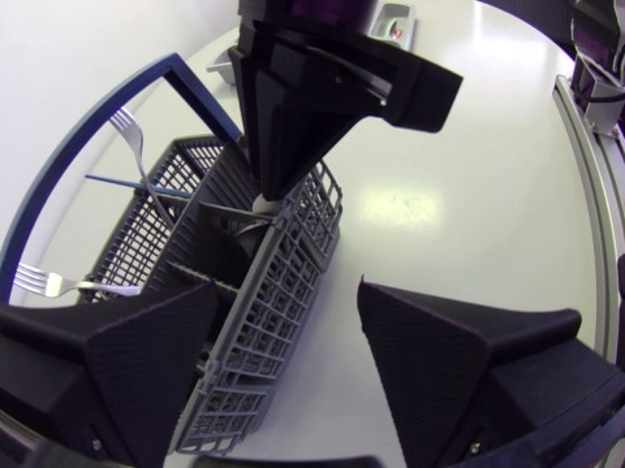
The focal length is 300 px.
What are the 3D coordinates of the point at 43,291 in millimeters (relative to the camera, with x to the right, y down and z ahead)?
(-218, 54, 165)

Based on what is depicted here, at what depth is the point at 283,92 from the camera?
0.326ft

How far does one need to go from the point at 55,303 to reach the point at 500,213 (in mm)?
651

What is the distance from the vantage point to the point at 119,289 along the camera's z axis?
199 millimetres

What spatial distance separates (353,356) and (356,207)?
0.147m

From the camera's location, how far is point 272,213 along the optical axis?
18.2 cm

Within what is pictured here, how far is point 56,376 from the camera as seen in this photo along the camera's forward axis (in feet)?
0.103

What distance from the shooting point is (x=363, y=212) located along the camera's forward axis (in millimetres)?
294

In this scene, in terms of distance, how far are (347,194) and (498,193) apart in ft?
0.537

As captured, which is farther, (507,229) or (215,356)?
(507,229)

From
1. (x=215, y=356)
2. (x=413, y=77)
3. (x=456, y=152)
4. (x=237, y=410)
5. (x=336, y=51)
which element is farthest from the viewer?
(x=456, y=152)

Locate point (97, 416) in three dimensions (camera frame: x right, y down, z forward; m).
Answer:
(-0.039, 0.036, 0.036)

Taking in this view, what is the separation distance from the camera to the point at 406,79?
6.5cm

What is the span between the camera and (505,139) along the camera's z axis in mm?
286

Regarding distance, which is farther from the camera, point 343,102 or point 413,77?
point 343,102

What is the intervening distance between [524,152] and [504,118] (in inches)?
2.35

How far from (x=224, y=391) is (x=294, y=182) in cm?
12.5

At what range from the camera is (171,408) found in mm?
68

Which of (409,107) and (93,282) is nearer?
(409,107)

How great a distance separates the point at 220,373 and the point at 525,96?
0.472m

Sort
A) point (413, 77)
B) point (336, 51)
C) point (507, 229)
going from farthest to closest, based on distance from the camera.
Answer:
point (507, 229) → point (336, 51) → point (413, 77)

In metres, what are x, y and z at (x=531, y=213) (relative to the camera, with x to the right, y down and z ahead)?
(0.223, -0.015, 0.239)

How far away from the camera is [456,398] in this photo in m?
0.050
